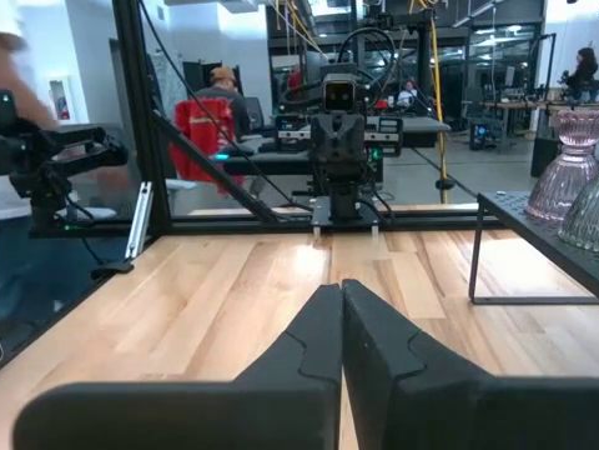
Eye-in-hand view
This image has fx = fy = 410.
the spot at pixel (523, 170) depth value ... 343.3 centimeters
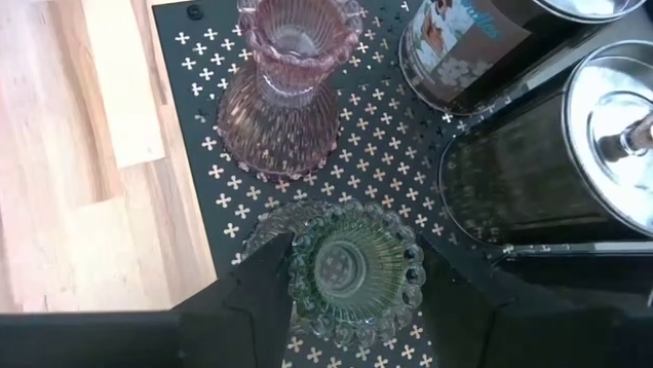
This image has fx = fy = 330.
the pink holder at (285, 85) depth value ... 12.2 centimeters
